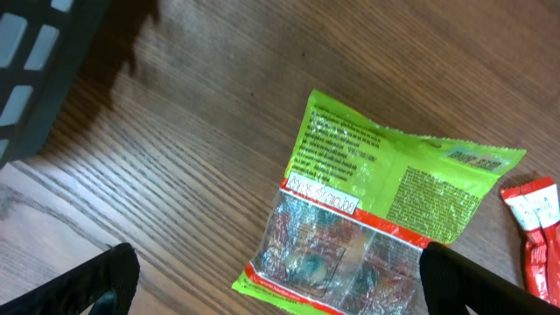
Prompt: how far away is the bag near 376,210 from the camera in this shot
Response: It's roughly 19.0 cm from the lens.

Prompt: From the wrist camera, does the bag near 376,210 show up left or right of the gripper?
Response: Right, judging by the image.

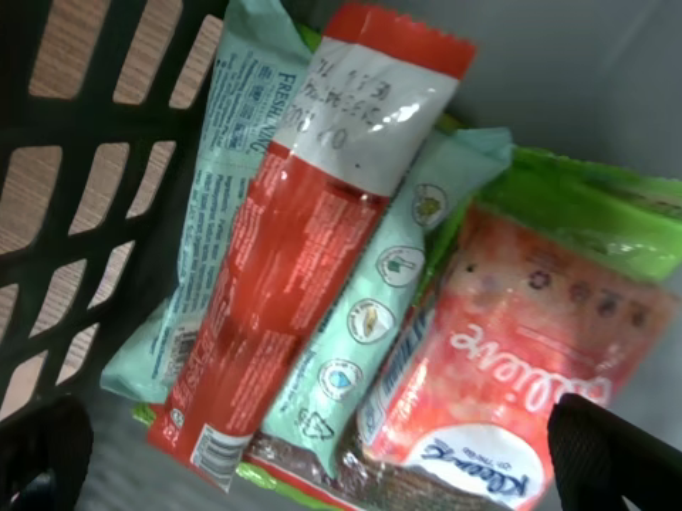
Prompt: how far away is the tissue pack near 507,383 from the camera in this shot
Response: It's roughly 12.1 cm from the lens.

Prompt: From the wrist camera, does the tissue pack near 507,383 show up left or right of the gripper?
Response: Right, judging by the image.

